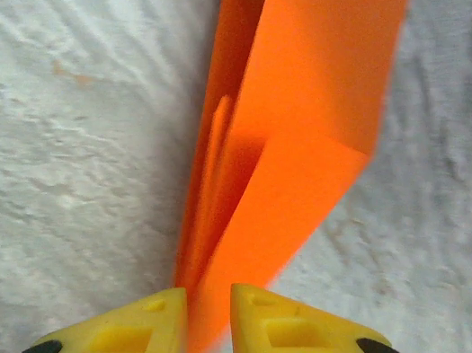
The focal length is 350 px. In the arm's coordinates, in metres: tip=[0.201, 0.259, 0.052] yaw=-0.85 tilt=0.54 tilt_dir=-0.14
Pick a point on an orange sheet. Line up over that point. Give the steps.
Orange sheet: at (307, 30)
Where the gripper would land: (170, 262)
Gap right in the image ≈ 0.051 m
Gap up in the image ≈ 0.082 m
Image right, in the arm's axes = (cos(yaw), sin(yaw)) = (cos(-0.85), sin(-0.85)) = (0.660, -0.751)
Image up, in the arm's axes = (-sin(yaw), cos(yaw)) = (0.751, 0.660)
Move = gap right × image right + gap up × image up = 0.051 × (0.660, -0.751) + 0.082 × (0.751, 0.660) = (0.095, 0.016) m
Target = tip + move = (0.201, 0.259) + (0.095, 0.016) = (0.296, 0.275) m
Distance to move = √(0.095² + 0.016²) = 0.096 m
Lined up before moving (within 0.02 m)? 0.096 ≥ 0.02, so no
